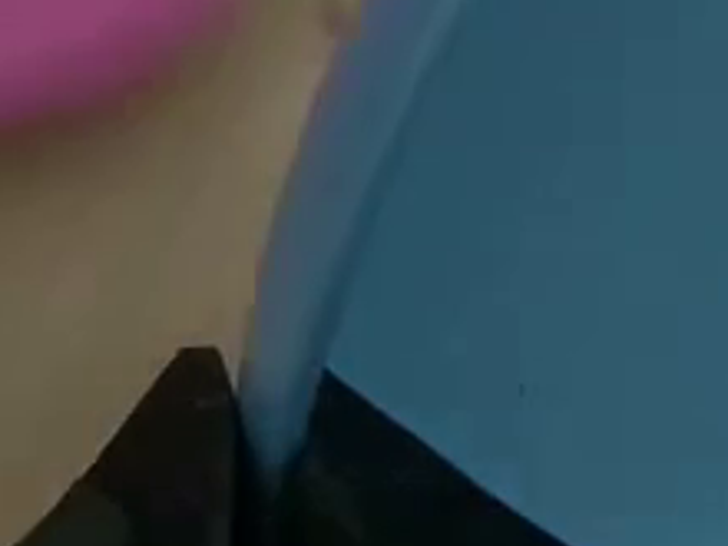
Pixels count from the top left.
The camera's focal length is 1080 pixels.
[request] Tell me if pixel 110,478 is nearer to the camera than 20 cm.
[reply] Yes.
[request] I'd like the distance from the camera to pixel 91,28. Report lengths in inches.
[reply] 10.2
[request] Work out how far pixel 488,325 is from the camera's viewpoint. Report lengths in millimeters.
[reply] 123
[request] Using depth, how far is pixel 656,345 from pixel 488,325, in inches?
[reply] 1.2
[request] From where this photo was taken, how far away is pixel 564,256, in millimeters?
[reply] 126
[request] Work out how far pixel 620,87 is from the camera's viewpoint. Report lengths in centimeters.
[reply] 12.0
